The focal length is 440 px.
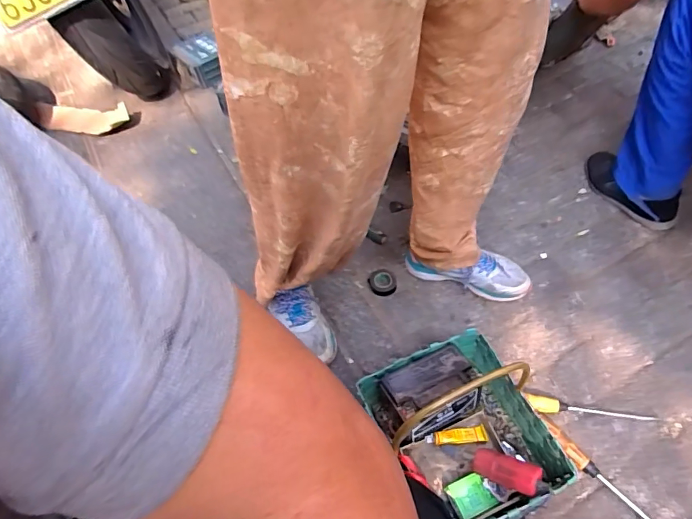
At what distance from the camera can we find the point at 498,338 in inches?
33.31

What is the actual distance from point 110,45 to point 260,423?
1.362 metres

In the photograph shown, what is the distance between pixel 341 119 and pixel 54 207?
1.221ft

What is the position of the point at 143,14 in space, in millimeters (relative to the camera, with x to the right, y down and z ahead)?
(-640, -780, 1503)

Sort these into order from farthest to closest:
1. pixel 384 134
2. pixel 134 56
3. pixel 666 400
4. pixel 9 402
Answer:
pixel 134 56 → pixel 666 400 → pixel 384 134 → pixel 9 402

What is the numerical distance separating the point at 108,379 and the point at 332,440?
0.271 feet

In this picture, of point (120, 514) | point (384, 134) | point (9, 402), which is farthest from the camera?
point (384, 134)

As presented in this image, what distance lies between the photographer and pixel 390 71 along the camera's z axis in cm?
43.0

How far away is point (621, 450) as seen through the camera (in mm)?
689

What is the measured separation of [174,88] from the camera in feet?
5.374

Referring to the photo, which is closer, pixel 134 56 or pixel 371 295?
pixel 371 295

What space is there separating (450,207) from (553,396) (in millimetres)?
395

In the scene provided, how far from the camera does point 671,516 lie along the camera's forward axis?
2.030 ft

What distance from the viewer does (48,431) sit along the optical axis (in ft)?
0.455

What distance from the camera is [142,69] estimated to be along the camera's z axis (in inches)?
51.82

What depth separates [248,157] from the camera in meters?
0.557

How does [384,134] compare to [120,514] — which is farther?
[384,134]

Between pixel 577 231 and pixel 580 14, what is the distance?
546mm

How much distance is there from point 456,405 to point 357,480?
1.930 ft

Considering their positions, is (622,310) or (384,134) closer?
(384,134)

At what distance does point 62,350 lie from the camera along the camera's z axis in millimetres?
137

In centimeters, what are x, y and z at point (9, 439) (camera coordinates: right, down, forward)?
(-9.9, 5.4, 13.6)

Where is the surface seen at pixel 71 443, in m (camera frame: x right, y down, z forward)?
(-0.085, 0.058, 0.141)
